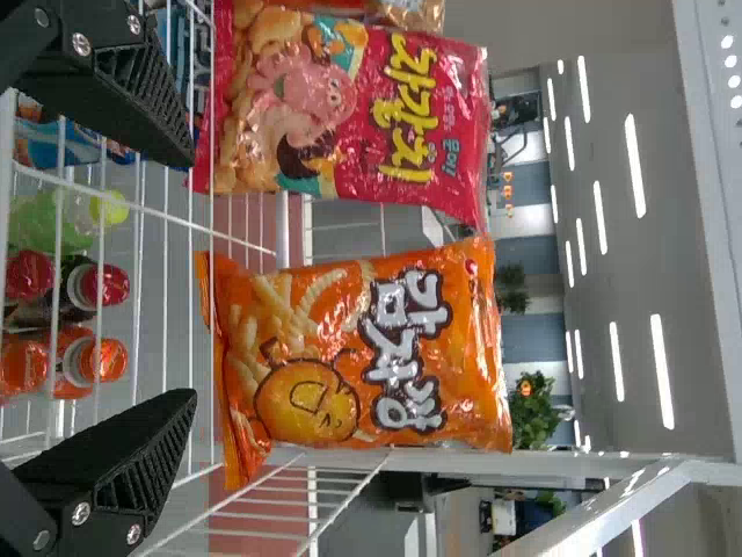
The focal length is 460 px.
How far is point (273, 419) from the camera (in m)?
0.320
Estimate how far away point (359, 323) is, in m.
0.322
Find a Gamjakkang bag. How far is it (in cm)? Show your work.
Pixel: (348, 360)
Endpoints: (219, 371), (499, 343)
Size in pixels = sqrt((499 - 219)^2 + (371 - 343)^2) = 281 px
Actual size: about 20.9 cm
Depth = focal length * actual size / size in pixels = 460 * 20.9 / 281 = 34.2 cm
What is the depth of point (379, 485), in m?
3.398
